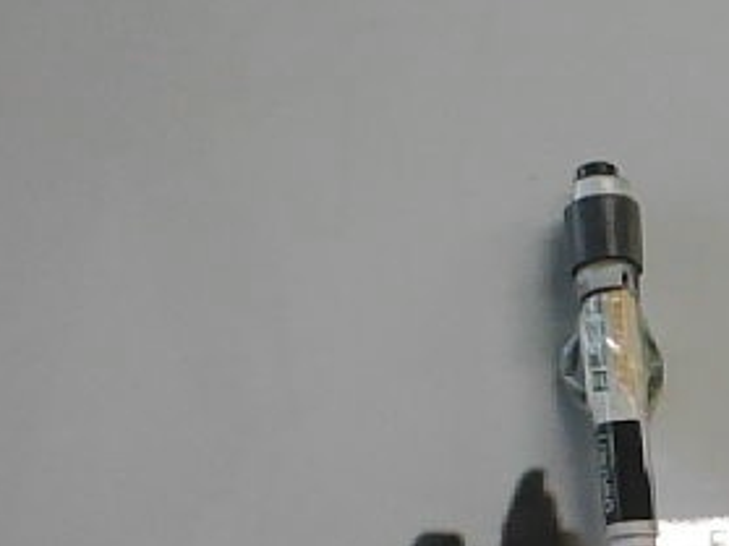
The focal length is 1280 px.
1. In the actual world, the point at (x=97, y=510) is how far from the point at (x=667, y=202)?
19.6 cm.
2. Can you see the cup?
Nope.
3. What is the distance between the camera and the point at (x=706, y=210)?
39.2 cm.
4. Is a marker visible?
Yep.
